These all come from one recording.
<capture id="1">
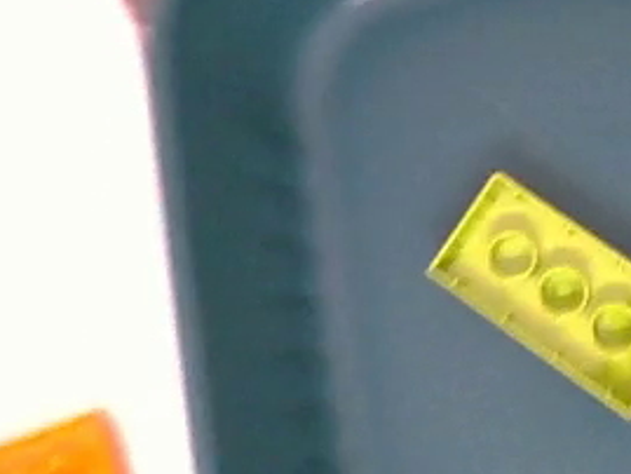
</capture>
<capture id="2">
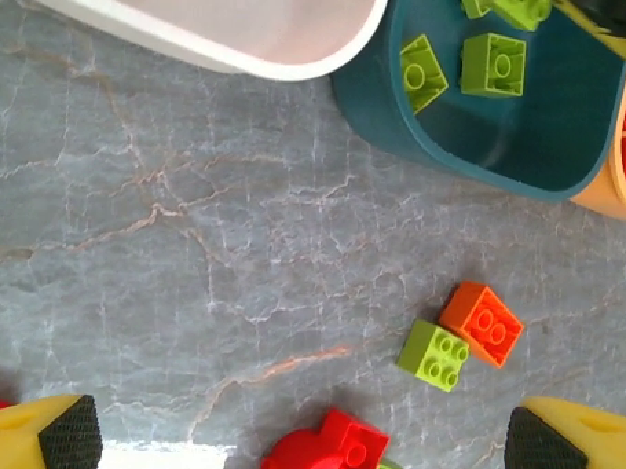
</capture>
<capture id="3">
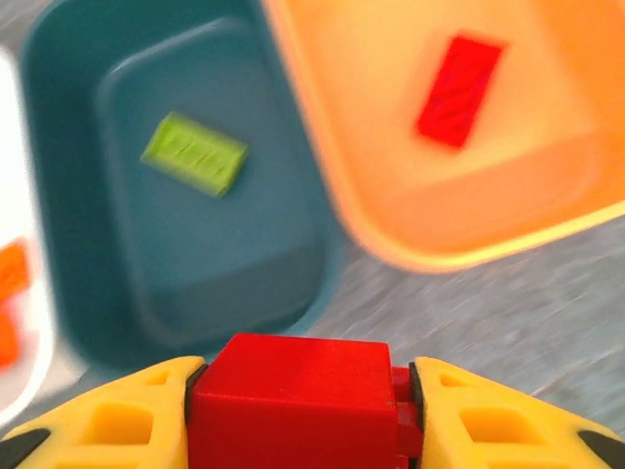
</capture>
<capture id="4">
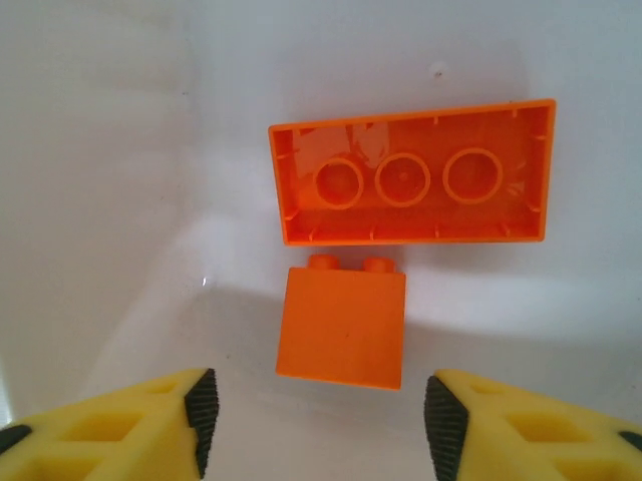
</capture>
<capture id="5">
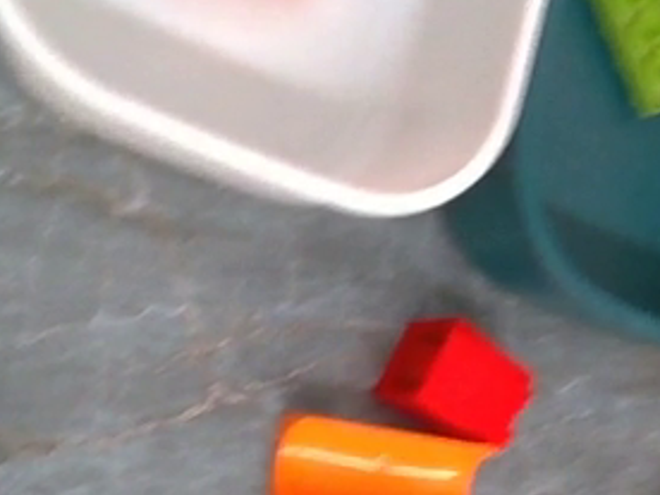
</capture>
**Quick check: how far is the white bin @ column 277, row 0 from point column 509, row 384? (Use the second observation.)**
around 298 mm

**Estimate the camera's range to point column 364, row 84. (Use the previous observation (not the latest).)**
around 101 mm

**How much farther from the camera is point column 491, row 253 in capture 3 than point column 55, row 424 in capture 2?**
119 mm

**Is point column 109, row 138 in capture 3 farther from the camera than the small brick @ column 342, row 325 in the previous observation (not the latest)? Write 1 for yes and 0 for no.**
1

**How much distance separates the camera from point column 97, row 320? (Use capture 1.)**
around 293 mm

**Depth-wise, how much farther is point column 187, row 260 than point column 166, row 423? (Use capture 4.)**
around 66 mm

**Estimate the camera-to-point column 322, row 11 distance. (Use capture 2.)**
around 232 mm

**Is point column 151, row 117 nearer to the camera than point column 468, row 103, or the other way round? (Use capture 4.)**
point column 468, row 103

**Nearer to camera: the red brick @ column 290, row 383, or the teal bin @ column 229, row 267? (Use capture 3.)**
the red brick

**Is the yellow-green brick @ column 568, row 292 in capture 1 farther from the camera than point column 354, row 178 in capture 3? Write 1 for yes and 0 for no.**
0

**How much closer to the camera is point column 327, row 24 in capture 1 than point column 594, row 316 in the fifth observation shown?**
50 mm

